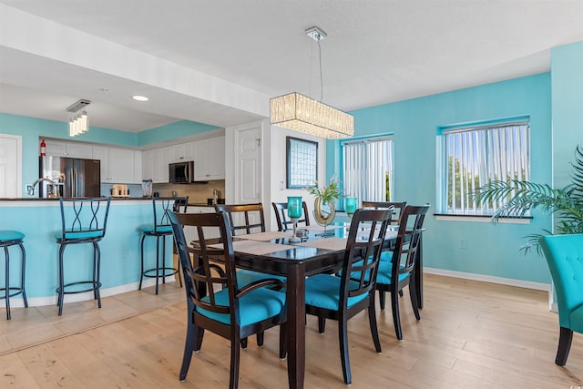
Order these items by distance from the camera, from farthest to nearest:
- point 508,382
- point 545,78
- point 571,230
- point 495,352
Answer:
point 545,78 > point 571,230 > point 495,352 > point 508,382

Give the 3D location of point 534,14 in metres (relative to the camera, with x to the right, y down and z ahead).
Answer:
(1.83, -1.36, 2.44)

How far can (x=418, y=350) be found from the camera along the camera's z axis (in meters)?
2.17

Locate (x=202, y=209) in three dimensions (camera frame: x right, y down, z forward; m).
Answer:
(-1.58, 0.28, 5.77)

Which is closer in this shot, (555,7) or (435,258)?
(555,7)

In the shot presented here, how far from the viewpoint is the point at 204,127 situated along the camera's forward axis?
17.9 ft

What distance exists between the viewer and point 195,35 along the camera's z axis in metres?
2.73

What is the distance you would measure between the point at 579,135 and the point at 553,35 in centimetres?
90

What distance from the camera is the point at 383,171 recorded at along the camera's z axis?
487 cm

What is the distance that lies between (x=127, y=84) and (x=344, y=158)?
3373 mm

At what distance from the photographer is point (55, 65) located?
2.64 m

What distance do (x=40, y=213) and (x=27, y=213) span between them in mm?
93

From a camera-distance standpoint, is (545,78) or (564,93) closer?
(564,93)

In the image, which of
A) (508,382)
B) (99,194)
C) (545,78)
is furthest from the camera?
(99,194)

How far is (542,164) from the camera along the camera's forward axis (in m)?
3.56

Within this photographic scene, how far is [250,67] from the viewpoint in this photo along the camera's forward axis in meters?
3.45

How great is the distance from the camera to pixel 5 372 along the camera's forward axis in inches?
75.1

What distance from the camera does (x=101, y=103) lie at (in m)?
4.72

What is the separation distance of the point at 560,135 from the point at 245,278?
121 inches

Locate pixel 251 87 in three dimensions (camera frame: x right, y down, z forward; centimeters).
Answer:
(-50, -135, 411)

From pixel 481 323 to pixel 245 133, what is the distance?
3.70m

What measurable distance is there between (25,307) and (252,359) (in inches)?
93.8
